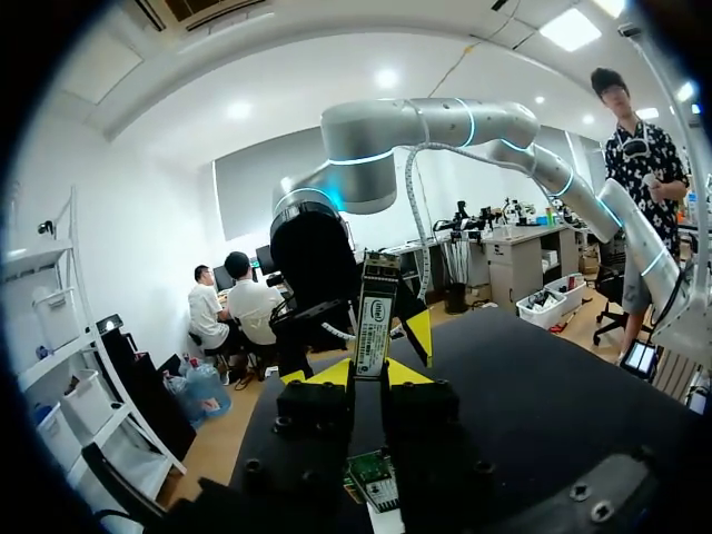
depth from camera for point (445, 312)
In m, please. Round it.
Around 2.47 m

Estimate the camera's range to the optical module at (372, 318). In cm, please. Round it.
Around 11 cm

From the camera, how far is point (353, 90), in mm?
Around 1965 mm

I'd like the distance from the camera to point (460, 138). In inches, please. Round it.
Around 13 in

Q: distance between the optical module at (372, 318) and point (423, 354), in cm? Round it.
Around 8 cm

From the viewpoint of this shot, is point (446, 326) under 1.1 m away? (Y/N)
Y

